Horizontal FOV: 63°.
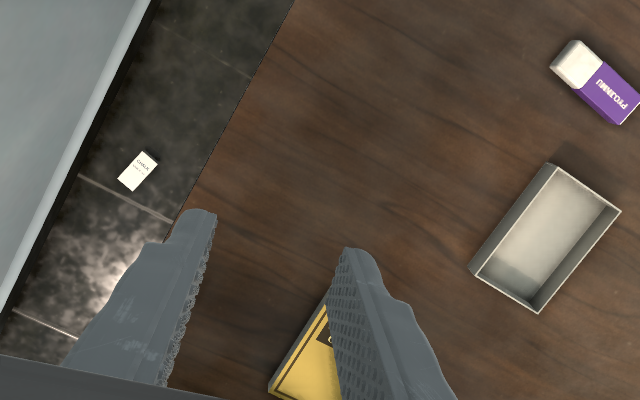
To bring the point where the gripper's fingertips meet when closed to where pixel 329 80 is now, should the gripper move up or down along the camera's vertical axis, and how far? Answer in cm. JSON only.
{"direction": "up", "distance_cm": 9.8}

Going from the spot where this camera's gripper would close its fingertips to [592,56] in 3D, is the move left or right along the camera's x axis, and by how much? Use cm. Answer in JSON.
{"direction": "right", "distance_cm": 18.9}

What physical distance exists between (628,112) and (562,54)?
0.060 meters

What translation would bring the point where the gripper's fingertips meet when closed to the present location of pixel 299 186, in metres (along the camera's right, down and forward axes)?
(0.002, -0.031, 0.173)

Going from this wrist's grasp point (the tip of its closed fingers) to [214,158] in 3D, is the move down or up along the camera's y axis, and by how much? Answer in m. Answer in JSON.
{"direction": "up", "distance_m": 0.049}

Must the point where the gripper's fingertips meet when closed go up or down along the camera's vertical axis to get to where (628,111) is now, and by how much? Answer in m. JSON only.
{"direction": "up", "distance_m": 0.079}

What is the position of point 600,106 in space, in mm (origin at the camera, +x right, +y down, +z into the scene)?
(183, -61, 343)

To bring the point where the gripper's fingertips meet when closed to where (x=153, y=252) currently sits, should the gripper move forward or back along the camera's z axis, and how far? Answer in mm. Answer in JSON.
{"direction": "back", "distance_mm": 50}

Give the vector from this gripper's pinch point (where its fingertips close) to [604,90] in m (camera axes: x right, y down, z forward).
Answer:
(0.200, -0.092, 0.156)

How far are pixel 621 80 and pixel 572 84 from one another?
31 millimetres

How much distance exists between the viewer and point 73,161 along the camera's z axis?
100.7 cm

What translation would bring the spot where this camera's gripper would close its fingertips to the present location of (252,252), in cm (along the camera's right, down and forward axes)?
(-3.1, 1.5, 18.4)

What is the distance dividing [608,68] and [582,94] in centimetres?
2.1

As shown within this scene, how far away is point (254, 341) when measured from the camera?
388mm

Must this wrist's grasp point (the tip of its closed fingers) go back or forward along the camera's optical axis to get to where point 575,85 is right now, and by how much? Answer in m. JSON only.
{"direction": "forward", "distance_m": 0.155}

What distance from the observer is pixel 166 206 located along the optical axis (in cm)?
112.6

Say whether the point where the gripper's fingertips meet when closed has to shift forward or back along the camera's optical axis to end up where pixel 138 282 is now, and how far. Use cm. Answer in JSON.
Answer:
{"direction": "back", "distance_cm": 6.7}

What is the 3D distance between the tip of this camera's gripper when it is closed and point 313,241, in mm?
186

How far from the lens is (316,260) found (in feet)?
1.224

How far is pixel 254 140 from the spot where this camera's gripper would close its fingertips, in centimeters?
17.5
